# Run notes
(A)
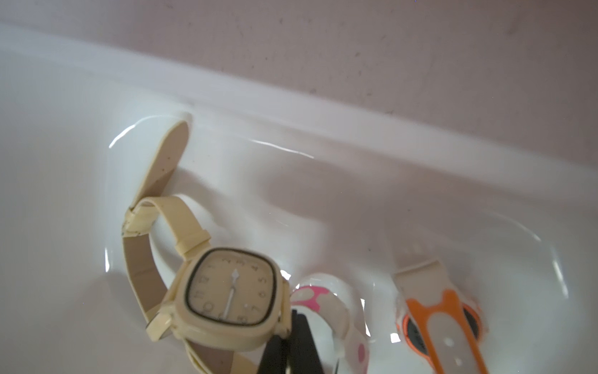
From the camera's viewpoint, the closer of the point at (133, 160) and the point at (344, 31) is the point at (344, 31).
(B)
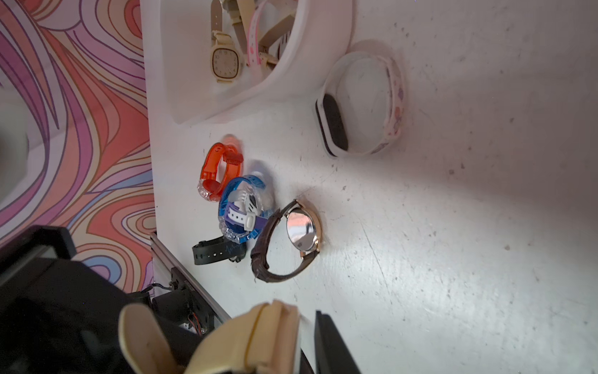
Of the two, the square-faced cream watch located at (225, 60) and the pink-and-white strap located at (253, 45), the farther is the square-faced cream watch.
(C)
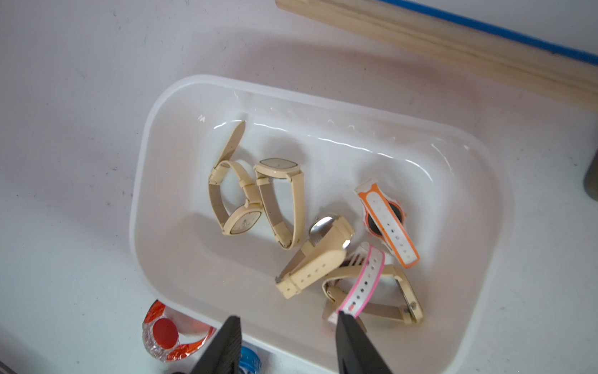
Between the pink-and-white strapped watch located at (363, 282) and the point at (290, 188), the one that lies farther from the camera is the point at (290, 188).
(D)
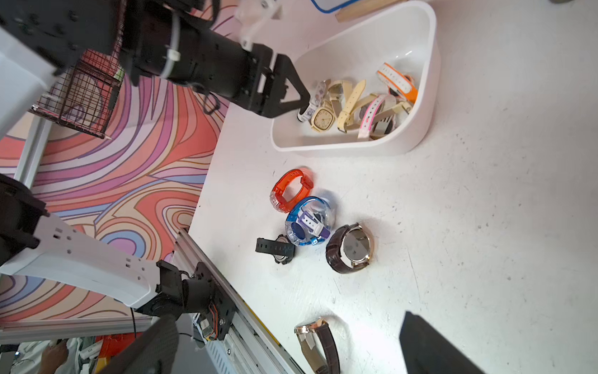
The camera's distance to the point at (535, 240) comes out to 0.21 m.
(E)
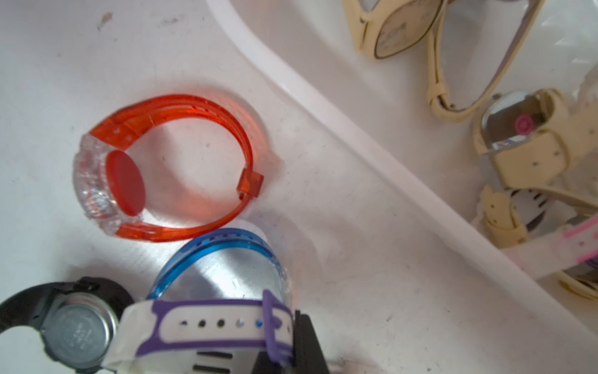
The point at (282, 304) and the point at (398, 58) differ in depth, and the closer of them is the point at (282, 304).
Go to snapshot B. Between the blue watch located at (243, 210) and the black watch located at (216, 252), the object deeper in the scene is the black watch.
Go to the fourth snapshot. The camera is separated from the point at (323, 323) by 0.31 m.
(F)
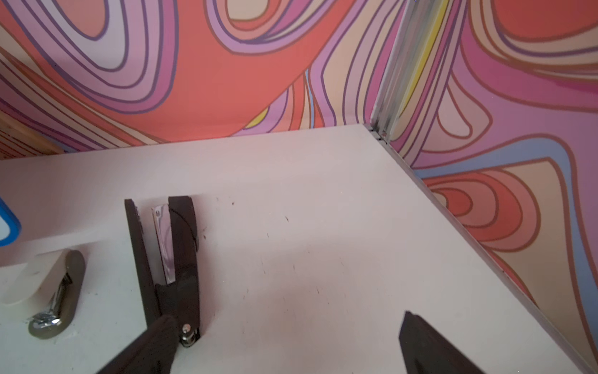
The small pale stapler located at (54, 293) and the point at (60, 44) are 0.29 m apart.
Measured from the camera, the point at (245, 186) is 0.33 m away.
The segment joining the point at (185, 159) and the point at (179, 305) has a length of 0.22 m.
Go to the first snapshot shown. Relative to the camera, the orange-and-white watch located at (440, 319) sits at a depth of 0.08 m.
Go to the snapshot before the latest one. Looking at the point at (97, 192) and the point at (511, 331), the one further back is the point at (511, 331).
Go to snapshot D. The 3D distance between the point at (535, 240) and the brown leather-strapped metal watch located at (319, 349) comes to 0.26 m.
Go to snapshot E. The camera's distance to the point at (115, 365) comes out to 0.08 m.
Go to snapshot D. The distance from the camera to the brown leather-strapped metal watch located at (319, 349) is 0.31 m.
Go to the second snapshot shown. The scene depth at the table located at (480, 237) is 0.14 m.
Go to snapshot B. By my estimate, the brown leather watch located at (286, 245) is 0.26 m from the camera.
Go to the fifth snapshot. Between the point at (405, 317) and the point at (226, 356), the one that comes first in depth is the point at (226, 356).
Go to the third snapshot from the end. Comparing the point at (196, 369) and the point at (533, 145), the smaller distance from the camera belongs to the point at (533, 145).
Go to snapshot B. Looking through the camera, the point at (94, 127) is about 0.57 m away.
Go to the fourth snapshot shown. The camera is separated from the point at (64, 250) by 0.32 m.
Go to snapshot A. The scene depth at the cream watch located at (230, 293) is 0.07 m.
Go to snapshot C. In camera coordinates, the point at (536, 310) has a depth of 0.20 m.
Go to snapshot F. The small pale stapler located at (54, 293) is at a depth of 0.19 m.
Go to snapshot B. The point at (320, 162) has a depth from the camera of 0.22 m.
